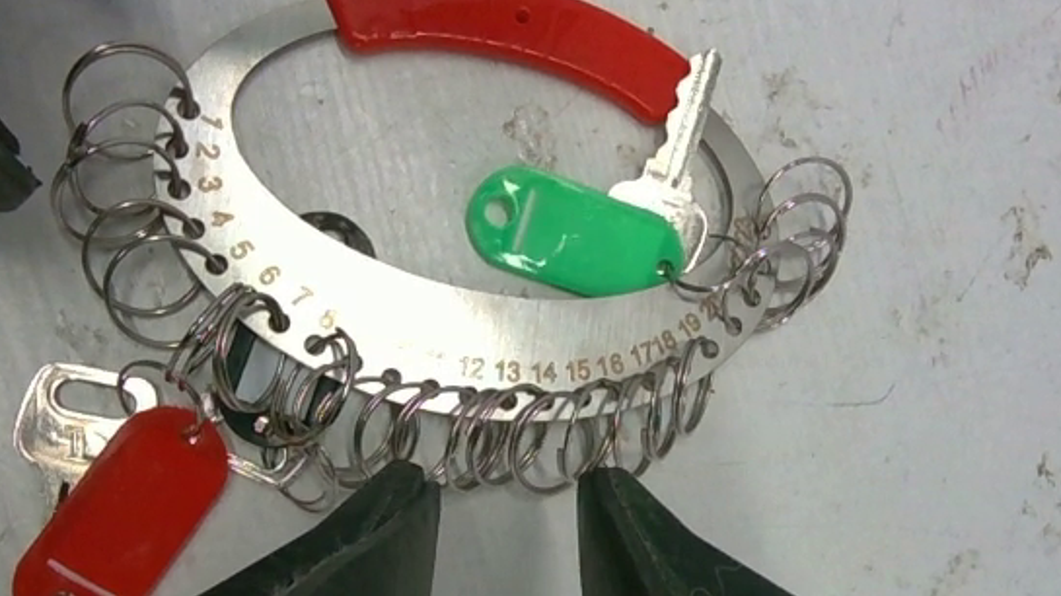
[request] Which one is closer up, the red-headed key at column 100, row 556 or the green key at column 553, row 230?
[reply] red-headed key
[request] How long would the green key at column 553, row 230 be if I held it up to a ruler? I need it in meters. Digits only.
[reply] 0.050
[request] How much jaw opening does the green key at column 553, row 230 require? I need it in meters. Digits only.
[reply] 0.023
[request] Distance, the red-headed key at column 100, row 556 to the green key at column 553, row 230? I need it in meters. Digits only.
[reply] 0.110
